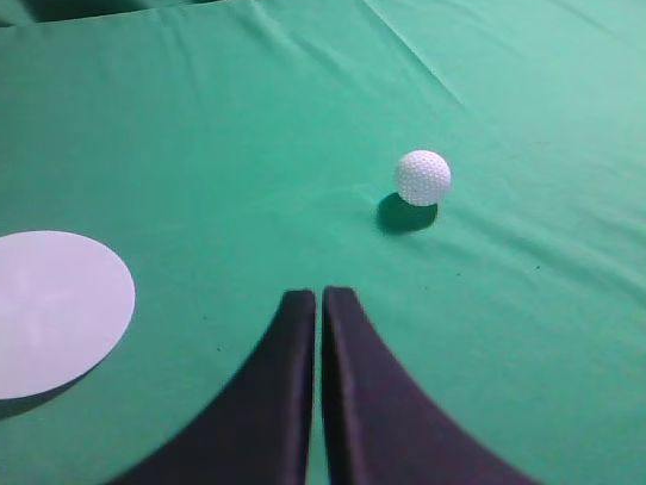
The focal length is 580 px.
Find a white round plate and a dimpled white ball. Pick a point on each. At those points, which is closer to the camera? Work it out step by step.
White round plate: at (32, 306), depth ~ 34.1 cm
Dimpled white ball: at (422, 174), depth ~ 39.6 cm
Depths: 34.1 < 39.6
Closer to the camera: white round plate
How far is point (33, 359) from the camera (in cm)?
31.7
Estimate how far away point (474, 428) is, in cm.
29.8
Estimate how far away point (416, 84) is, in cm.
55.1
